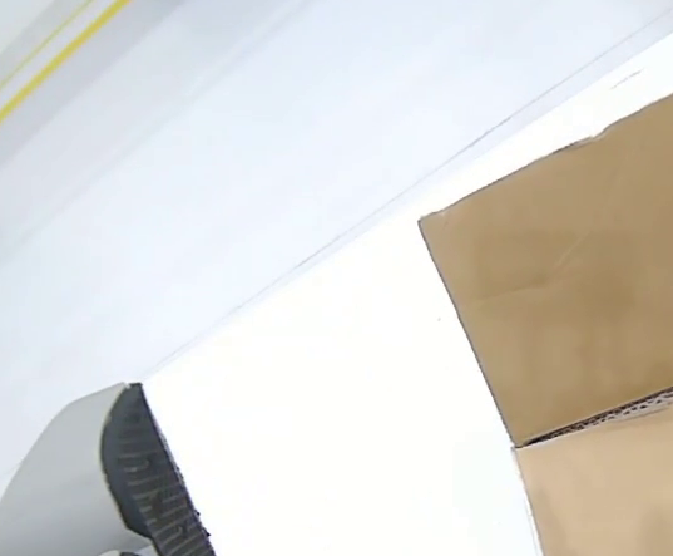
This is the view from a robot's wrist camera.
does point <292, 109> sit closer to the lens than point <156, 141> does
Answer yes or no.
Answer: yes
Report the depth value at point <134, 43>. Roughly is fine.
Answer: Depth: 255 centimeters.
hey which is further back, point <613, 42> or point <516, 205>
Answer: Looks like point <613, 42>.
Need the closer of point <558, 354> and point <422, 132> to the camera.
Answer: Point <558, 354> is nearer the lens.
